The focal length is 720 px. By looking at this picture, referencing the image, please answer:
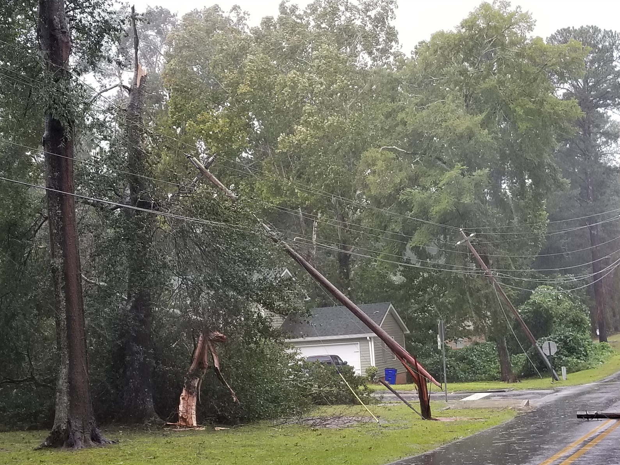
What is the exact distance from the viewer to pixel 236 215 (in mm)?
18714

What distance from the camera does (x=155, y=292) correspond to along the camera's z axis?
1868cm

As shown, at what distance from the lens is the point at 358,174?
39.3 meters

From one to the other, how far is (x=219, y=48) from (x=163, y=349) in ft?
91.4

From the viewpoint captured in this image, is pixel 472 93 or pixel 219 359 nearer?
pixel 219 359

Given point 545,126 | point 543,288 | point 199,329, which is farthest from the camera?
point 543,288

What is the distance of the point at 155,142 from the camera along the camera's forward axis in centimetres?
1911

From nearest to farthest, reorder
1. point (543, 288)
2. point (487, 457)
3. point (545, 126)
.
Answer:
point (487, 457)
point (545, 126)
point (543, 288)

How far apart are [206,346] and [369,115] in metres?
26.0

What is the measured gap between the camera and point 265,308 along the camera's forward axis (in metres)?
19.4

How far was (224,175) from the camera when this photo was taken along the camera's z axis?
40394 mm

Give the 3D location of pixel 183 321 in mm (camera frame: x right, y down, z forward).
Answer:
(-3380, 2384, 19135)

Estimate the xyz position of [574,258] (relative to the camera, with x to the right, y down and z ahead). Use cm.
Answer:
(2213, 221, 6002)

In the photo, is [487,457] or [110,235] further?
[110,235]

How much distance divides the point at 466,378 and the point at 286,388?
75.1 ft

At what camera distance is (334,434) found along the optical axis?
623 inches

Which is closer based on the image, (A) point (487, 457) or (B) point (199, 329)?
(A) point (487, 457)

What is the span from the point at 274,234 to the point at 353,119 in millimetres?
21939

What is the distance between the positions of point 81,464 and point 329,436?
5404 millimetres

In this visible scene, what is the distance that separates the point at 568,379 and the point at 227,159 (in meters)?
20.6

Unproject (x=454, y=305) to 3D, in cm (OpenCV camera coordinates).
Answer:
(749, 377, 3708)

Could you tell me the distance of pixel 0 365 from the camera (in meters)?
18.8

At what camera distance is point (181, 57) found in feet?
149
